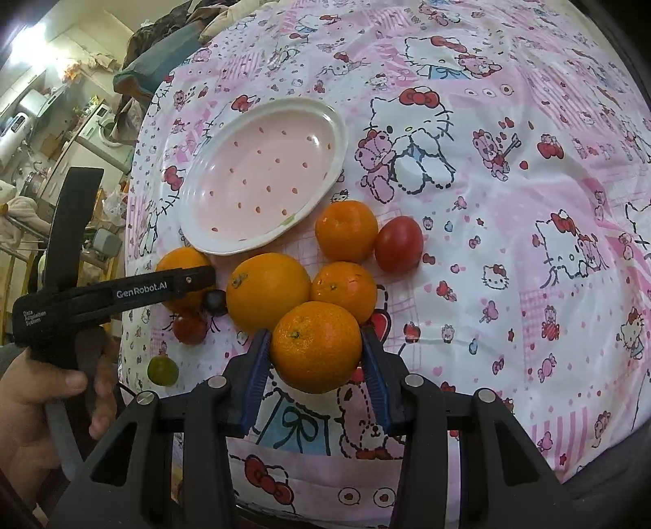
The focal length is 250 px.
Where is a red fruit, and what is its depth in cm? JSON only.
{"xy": [398, 241], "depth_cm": 14.7}
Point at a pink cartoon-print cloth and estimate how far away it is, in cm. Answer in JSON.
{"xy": [493, 125], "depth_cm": 15.2}
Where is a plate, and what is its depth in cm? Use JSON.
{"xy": [261, 175], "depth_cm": 25.1}
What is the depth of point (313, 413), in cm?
13.9
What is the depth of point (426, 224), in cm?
16.1
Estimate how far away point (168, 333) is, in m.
0.220
